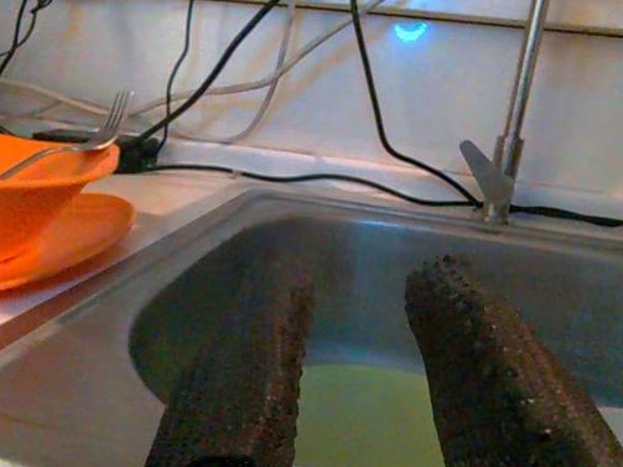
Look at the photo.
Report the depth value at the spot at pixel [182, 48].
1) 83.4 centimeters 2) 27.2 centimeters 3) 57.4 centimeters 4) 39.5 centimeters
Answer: 3
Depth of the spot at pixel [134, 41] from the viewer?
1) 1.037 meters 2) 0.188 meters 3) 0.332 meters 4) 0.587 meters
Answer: 4
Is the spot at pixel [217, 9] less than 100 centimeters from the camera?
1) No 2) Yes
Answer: 2
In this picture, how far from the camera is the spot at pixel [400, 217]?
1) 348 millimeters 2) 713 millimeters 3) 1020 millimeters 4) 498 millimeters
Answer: 4
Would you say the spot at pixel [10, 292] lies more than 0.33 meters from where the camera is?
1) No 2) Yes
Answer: 1
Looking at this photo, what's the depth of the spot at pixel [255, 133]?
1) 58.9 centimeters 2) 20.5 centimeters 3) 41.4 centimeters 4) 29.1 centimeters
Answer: 1
